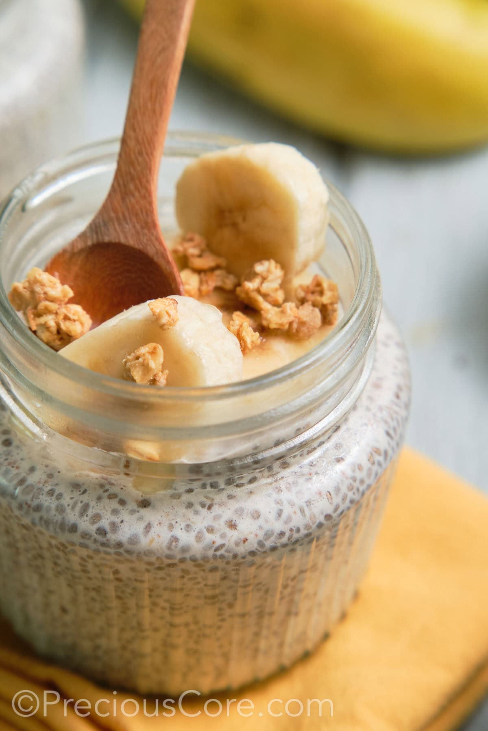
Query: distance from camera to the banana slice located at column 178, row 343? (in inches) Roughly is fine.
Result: 9 inches
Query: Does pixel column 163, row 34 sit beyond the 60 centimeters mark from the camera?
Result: No
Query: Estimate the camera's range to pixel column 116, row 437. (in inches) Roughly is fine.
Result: 9 inches
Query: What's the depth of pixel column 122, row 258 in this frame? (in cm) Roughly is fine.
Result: 26 centimeters
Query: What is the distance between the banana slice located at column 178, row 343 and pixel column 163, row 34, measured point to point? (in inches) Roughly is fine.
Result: 3 inches
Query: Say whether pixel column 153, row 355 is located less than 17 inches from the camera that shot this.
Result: Yes
